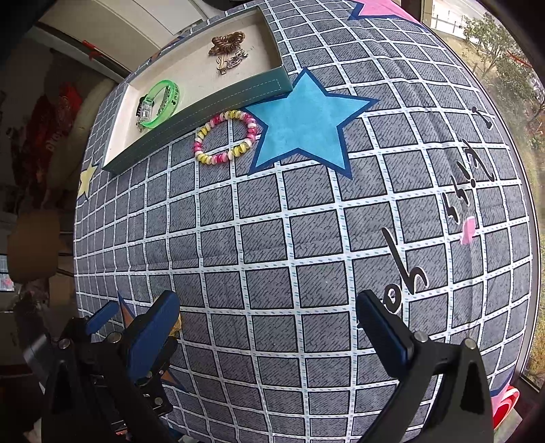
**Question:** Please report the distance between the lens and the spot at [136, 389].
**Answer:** 4.2 cm

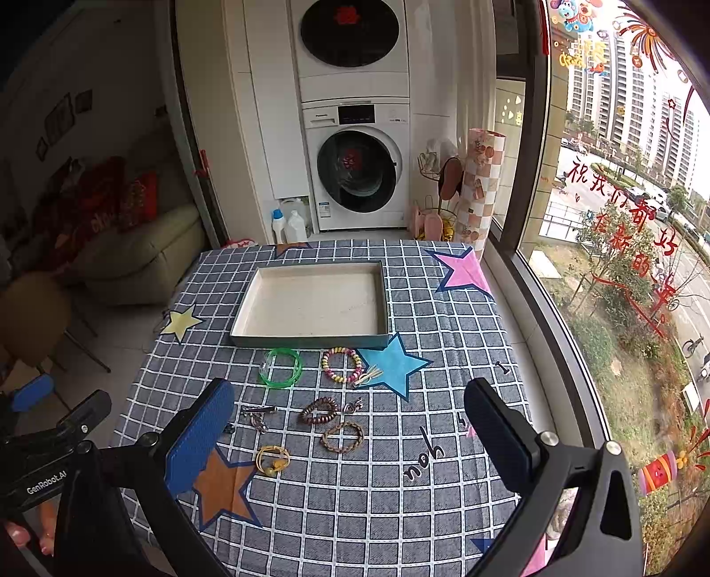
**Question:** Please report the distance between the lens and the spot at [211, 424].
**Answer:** 8.9 cm

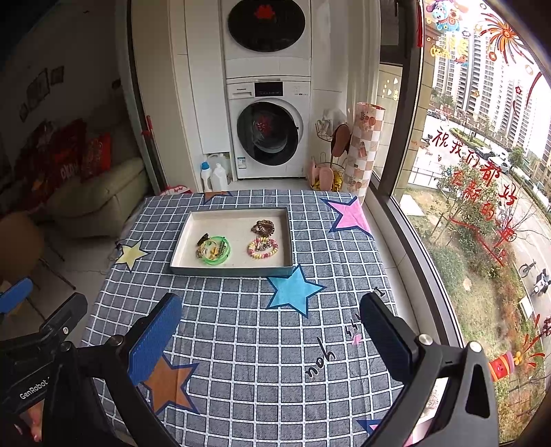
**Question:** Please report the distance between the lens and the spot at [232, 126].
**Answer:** 141.8 cm

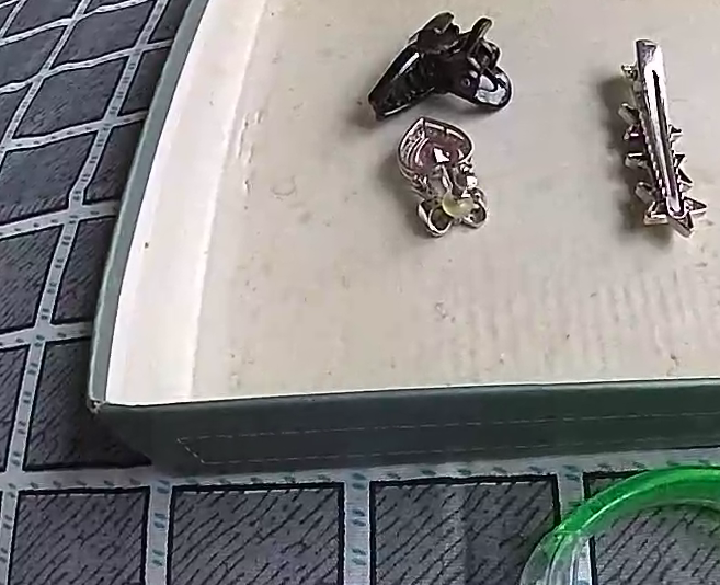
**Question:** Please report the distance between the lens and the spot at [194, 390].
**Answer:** 14.6 cm

